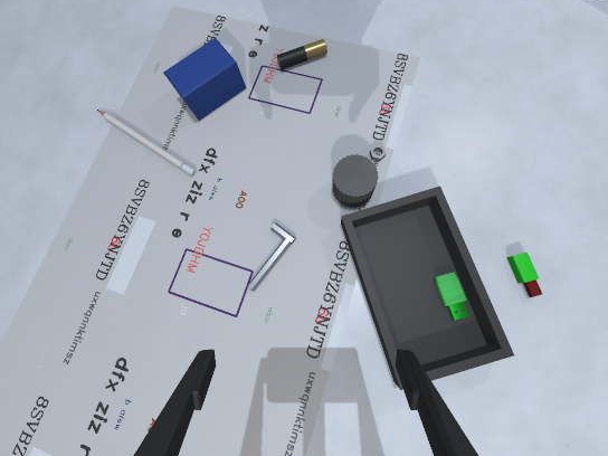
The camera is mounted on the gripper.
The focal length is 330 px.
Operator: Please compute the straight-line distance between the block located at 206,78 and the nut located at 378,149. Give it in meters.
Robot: 0.169 meters
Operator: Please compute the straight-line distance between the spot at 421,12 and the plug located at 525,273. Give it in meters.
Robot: 0.277 meters
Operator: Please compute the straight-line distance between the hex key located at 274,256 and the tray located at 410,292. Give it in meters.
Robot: 0.118 meters
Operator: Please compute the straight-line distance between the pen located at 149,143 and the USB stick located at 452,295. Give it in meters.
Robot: 0.307 meters
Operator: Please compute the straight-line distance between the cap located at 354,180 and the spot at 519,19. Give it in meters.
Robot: 0.254 meters
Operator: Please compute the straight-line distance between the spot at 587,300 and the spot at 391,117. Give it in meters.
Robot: 0.222 meters
